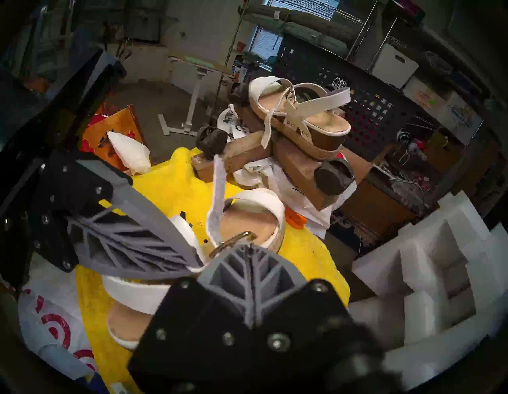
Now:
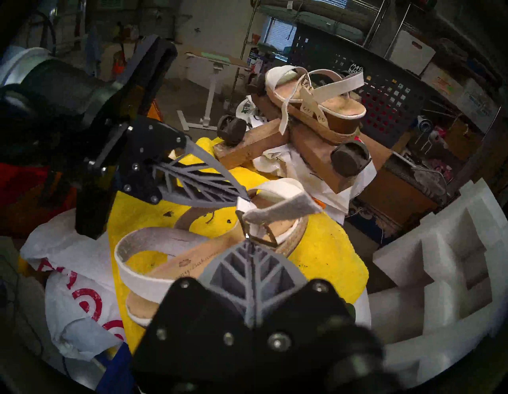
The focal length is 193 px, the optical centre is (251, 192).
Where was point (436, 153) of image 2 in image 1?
[415, 164]
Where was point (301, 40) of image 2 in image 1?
[286, 51]
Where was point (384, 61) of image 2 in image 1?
[367, 75]
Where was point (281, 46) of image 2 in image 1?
[265, 55]
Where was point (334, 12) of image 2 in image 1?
[320, 24]
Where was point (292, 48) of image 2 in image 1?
[277, 58]
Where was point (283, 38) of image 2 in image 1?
[268, 47]
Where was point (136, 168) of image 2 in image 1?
moved
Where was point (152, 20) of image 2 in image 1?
[138, 22]
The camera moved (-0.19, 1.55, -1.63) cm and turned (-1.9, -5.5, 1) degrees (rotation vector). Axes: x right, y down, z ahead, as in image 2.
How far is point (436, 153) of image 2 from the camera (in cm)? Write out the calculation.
In image 1: (415, 164)
Lens distortion: too large to triangulate
Depth by eye ~ 147.5 cm
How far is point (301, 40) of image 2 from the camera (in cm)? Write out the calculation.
In image 1: (286, 51)
Lens distortion: too large to triangulate
Depth by eye ~ 57.6 cm
